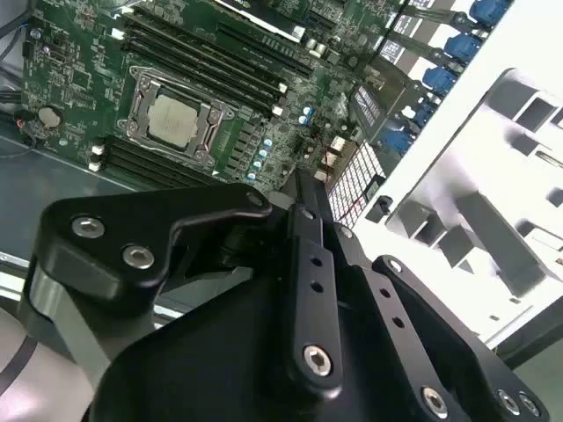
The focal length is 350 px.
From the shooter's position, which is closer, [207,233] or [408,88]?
[207,233]

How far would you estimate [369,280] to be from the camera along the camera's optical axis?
0.10 m

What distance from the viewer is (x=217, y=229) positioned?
0.10 m

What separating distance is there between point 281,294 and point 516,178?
390 millimetres

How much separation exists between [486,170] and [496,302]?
0.22 meters

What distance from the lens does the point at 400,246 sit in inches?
17.23

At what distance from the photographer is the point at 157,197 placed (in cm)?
9.4

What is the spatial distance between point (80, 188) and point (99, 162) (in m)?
0.03

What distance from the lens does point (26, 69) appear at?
32.0 centimetres

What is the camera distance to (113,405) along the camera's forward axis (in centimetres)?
5.1

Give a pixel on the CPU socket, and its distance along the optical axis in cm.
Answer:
[171,119], 33.4 cm

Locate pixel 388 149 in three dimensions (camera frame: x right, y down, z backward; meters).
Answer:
(0.070, -0.038, -0.226)

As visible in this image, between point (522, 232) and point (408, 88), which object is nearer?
point (408, 88)

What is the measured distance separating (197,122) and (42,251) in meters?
0.28

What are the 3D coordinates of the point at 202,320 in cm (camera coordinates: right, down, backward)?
(-1.6, 2.3, -7.1)

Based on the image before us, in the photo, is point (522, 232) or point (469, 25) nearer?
point (469, 25)

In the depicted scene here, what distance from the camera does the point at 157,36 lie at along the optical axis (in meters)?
0.30

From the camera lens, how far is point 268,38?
30.0 cm
